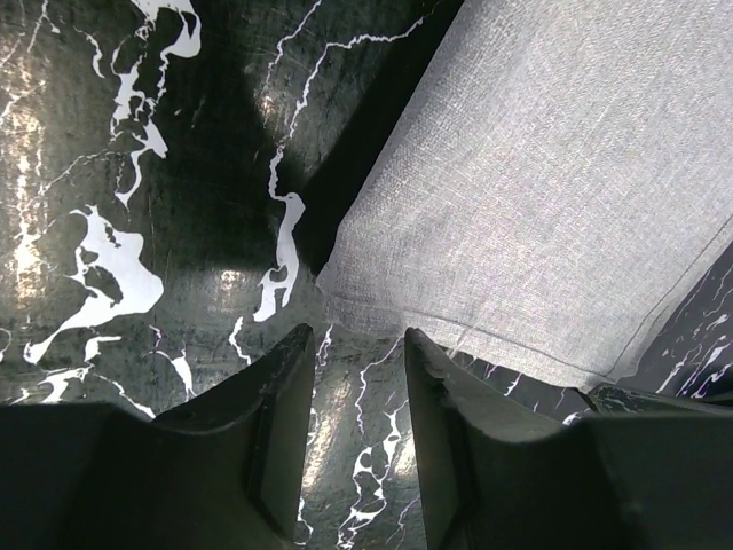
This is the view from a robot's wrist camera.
camera depth of the point at (164, 334) (millimetres) = 158
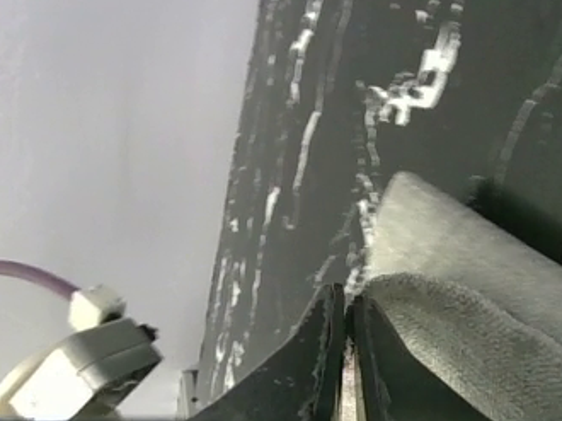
camera depth of the point at (213, 36) (millimetres) = 493
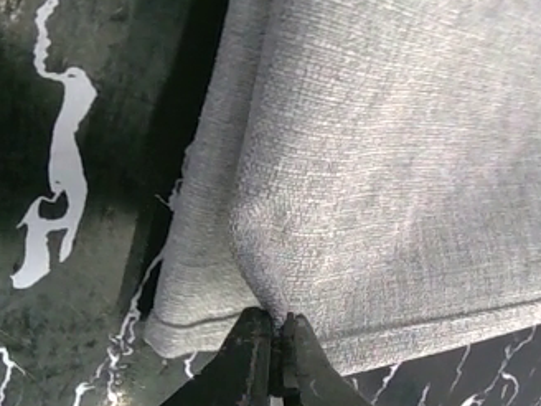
camera depth of the point at (274, 269) (millimetres) = 159
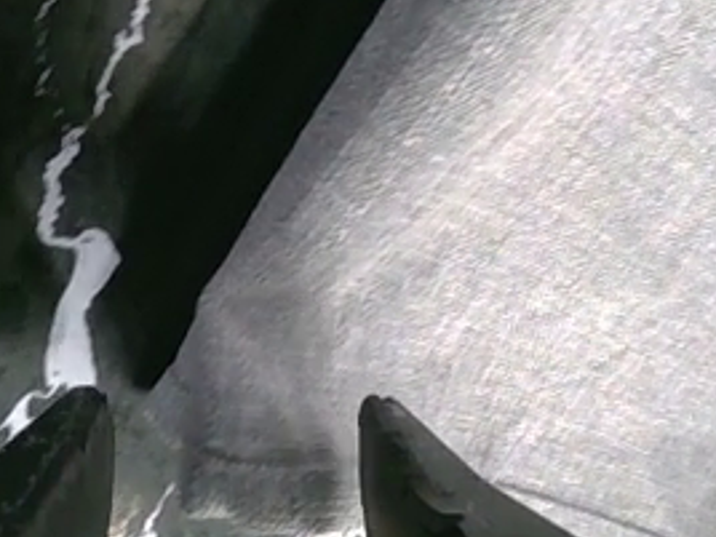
camera depth of the point at (332, 300) (millimetres) = 167
